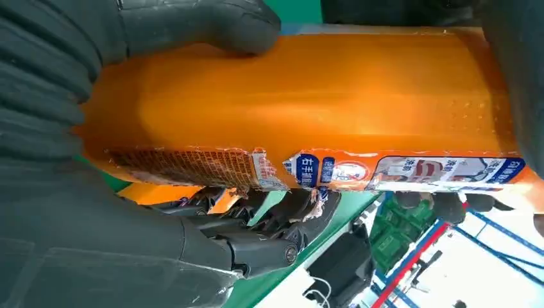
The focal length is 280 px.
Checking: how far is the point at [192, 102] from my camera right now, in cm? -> ~11.0 centimeters
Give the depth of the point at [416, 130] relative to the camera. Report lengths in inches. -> ~4.1 inches
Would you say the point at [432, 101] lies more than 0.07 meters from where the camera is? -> yes
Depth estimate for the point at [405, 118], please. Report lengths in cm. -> ~10.2 centimeters
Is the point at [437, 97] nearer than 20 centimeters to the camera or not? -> yes
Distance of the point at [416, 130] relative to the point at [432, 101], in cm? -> ~1.2 centimeters
